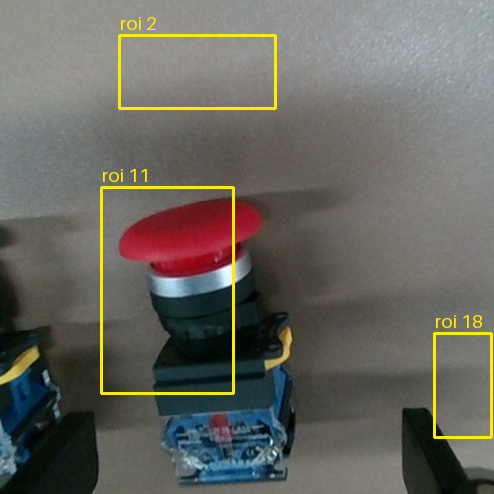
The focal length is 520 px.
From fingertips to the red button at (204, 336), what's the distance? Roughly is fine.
4 cm

